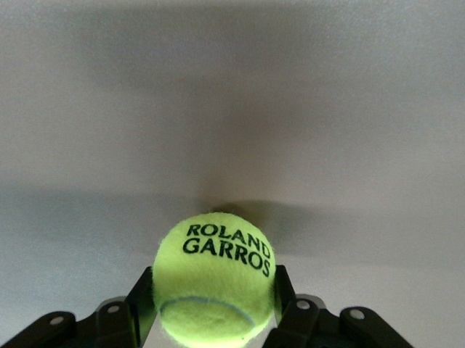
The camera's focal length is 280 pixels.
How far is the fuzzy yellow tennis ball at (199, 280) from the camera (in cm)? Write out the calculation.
Actual size ≈ 5.5 cm
Opposite edges: (153, 280), (273, 280)
Size in pixels = 273 − 153 = 120 px
Distance from the camera = focal length × actual size / size in pixels = 280 × 5.5 / 120 = 12.8 cm
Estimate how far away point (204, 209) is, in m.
0.165
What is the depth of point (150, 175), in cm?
15.8
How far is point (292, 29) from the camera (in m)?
0.114
